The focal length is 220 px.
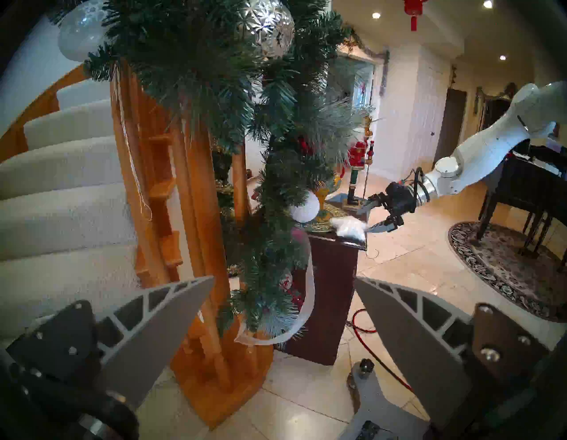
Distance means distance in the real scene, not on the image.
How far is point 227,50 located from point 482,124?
6.05 metres

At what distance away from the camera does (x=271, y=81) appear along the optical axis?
28.1 centimetres

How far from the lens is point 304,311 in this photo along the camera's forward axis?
458 millimetres

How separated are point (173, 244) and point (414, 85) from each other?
4.09m

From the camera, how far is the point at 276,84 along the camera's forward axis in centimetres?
27.9

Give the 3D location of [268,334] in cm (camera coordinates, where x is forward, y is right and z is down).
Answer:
(55.9, -3.9, 30.5)

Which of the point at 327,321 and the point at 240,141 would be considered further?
the point at 327,321

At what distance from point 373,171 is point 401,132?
0.90 meters

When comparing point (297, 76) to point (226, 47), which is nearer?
point (226, 47)

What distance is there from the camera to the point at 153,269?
0.47 m

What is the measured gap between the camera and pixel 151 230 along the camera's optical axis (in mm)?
414

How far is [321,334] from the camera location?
2.834ft

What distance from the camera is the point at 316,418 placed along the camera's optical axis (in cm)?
73.9

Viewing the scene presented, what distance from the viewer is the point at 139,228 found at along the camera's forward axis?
43.9cm

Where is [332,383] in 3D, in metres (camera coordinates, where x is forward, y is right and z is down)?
(0.873, 0.220, 0.723)

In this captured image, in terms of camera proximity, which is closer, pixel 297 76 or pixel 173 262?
pixel 297 76

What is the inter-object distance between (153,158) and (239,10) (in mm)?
853

